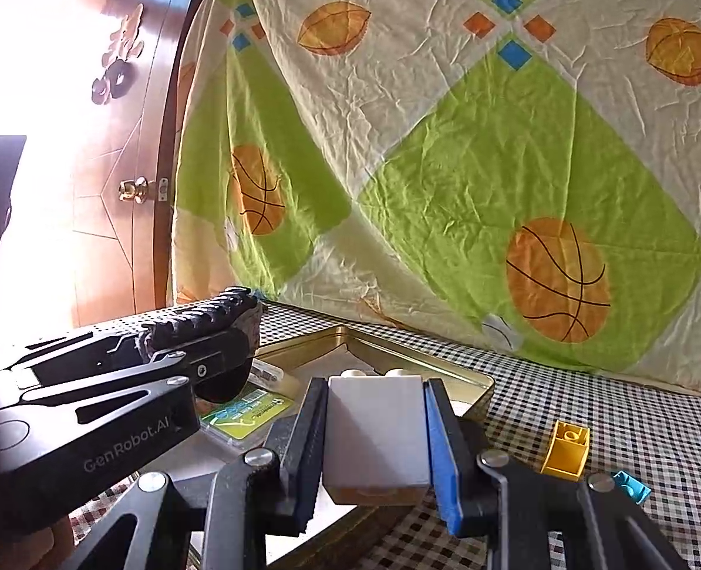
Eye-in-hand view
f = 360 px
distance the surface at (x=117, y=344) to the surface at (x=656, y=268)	54.7 centimeters
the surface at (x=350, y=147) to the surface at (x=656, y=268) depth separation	18.8 centimeters
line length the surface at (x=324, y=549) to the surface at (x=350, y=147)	51.8 centimeters
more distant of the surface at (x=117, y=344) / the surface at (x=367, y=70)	the surface at (x=367, y=70)
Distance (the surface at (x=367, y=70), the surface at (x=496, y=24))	21.4 centimeters
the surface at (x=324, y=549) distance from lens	13.6 centimeters
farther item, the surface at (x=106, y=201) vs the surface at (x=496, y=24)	the surface at (x=106, y=201)
